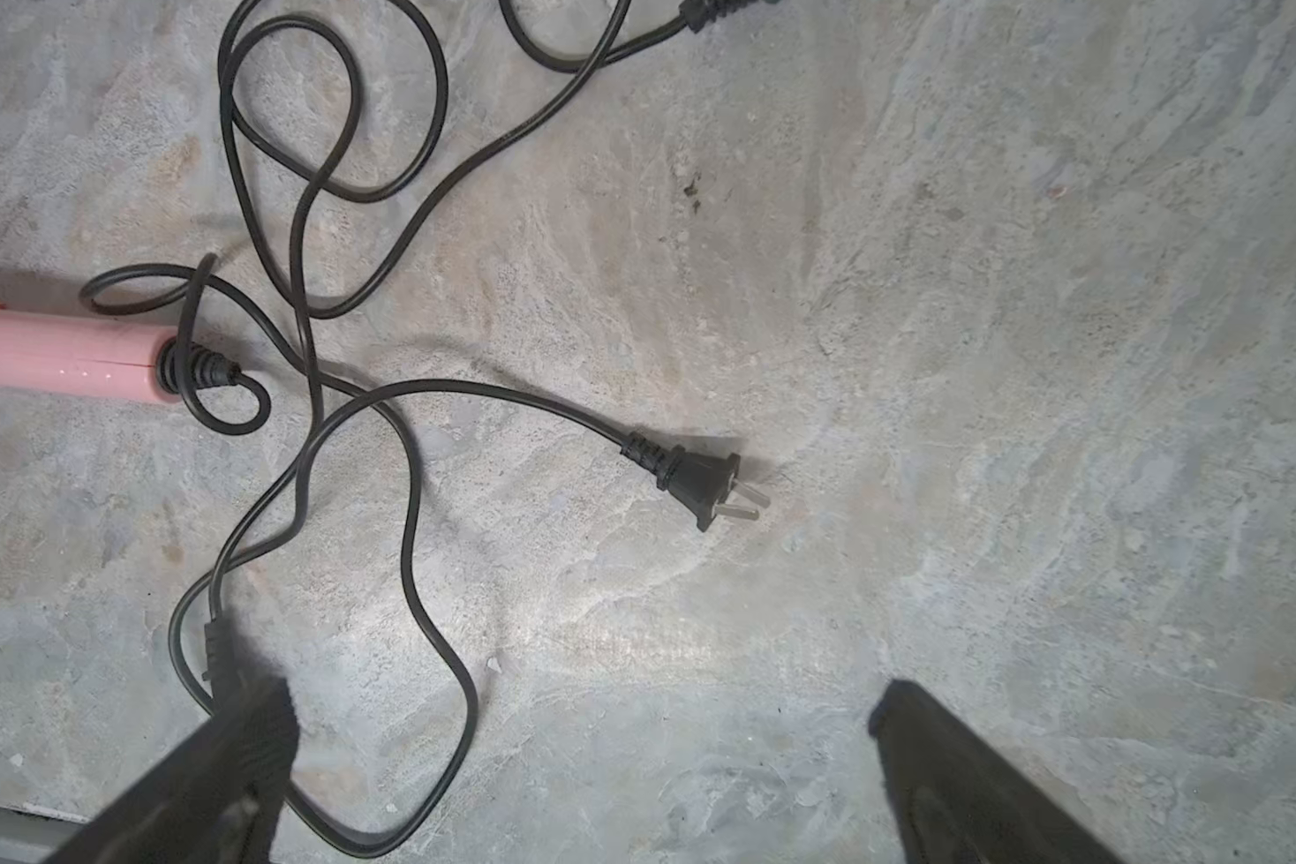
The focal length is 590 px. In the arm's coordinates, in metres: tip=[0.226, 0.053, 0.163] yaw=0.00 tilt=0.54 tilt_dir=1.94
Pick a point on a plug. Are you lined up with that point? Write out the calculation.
Plug: pixel (705, 482)
Where the gripper would land: (661, 511)
Error right in the picture ≈ 0.018 m
Error up in the picture ≈ 0.014 m
Picture right, in the arm's axes = (cos(yaw), sin(yaw)) = (cos(0.00), sin(0.00)) = (1.000, 0.000)
Picture up, in the arm's axes = (-sin(yaw), cos(yaw)) = (0.000, 1.000)
Move = error right × picture right + error up × picture up = 0.018 × (1.000, 0.000) + 0.014 × (0.000, 1.000) = (0.018, 0.014) m
Target = tip + move = (0.226, 0.053) + (0.018, 0.014) = (0.244, 0.067) m
Length of the move = √(0.018² + 0.014²) = 0.023 m
Lined up (within 0.02 m)? 0.023 ≥ 0.02, so no
